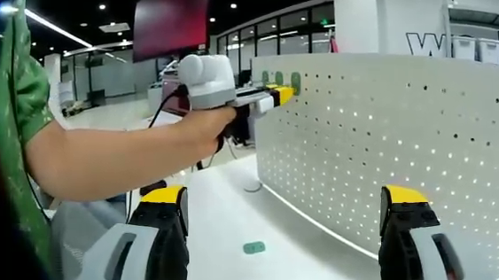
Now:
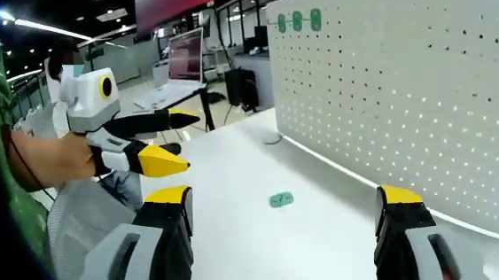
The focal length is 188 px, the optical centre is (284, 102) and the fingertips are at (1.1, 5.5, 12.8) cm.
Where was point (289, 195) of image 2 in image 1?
[261, 244]
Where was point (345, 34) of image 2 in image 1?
[326, 101]
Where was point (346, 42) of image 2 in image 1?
[329, 108]
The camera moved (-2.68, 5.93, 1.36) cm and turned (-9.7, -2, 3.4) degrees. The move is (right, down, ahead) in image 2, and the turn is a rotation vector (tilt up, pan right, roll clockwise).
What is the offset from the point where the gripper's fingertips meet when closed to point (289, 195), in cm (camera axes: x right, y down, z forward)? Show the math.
Same point in image 1: (261, 244)
Lens distortion: too large to triangulate
Depth ≈ 32.4 cm
Right of the camera ≈ 0.9 cm
Down from the camera ≈ 17.6 cm
Offset = (right, down, depth) − fingertips = (0.9, 17.6, 32.4) − (1.1, 5.5, 12.8) = (-0.2, 12.1, 19.6) cm
Between the fingers? no
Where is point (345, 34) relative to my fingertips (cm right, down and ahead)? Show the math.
Same point in image 1: (326, 101)
Lens distortion: too large to triangulate
Depth ≈ 28.7 cm
Right of the camera ≈ 10.2 cm
Down from the camera ≈ -11.4 cm
Offset = (right, down, depth) − fingertips = (10.2, -11.4, 28.7) − (1.1, 5.5, 12.8) = (9.1, -16.9, 15.9) cm
Between the fingers? no
